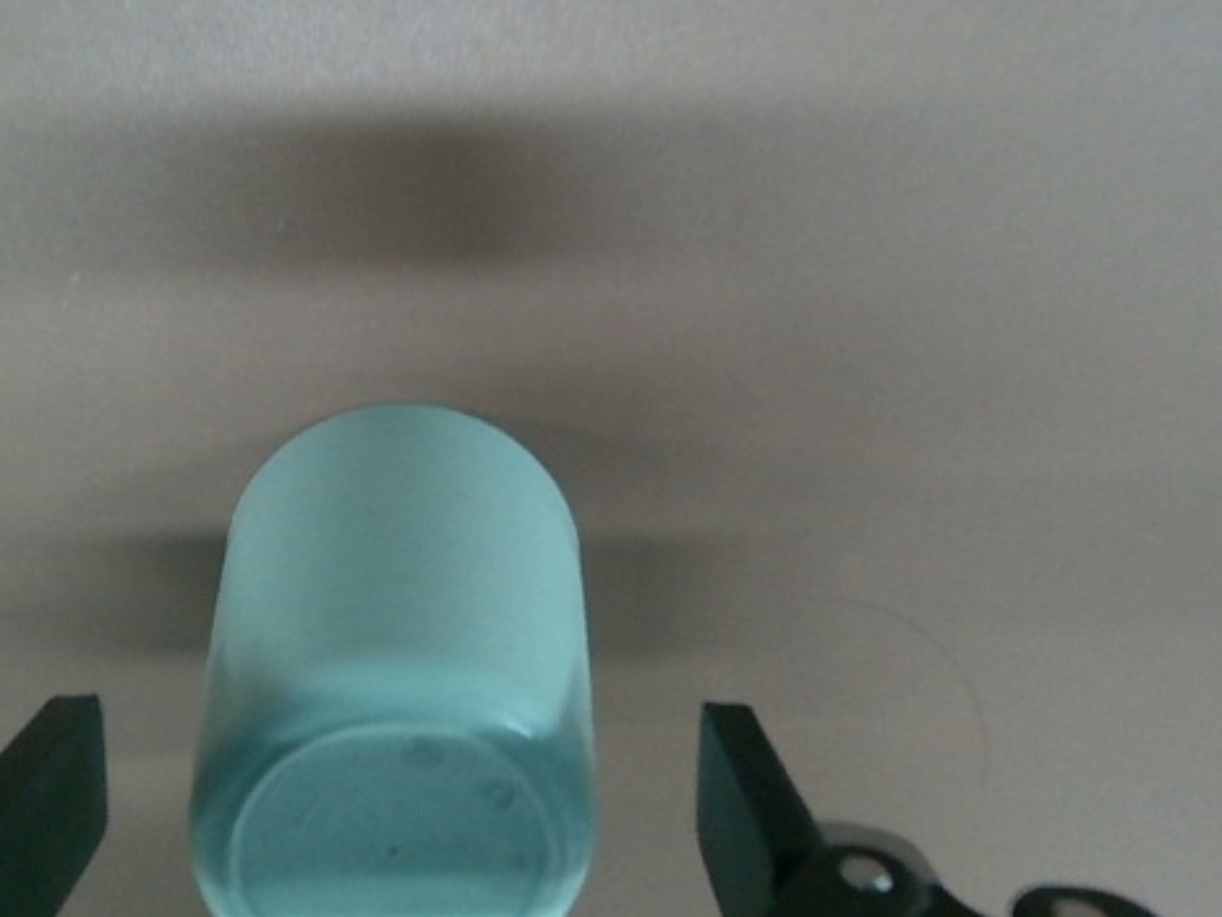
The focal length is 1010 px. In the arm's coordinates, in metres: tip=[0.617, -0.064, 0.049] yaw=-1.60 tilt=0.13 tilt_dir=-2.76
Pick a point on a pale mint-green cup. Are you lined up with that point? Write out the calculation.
Pale mint-green cup: pixel (398, 709)
Where the gripper would land: (412, 727)
Offset right in the picture ≈ -0.002 m
Offset up in the picture ≈ 0.022 m
Picture right, in the arm's axes = (cos(yaw), sin(yaw)) = (cos(-1.60), sin(-1.60)) = (-0.029, -1.000)
Picture up, in the arm's axes = (-sin(yaw), cos(yaw)) = (1.000, -0.029)
Move = offset right × picture right + offset up × picture up = -0.002 × (-0.029, -1.000) + 0.022 × (1.000, -0.029) = (0.022, 0.001) m
New position = tip + move = (0.617, -0.064) + (0.022, 0.001) = (0.639, -0.063) m
Distance to move = √(0.022² + 0.001²) = 0.022 m
Lined up (within 0.02 m)? 0.022 ≥ 0.02, so no
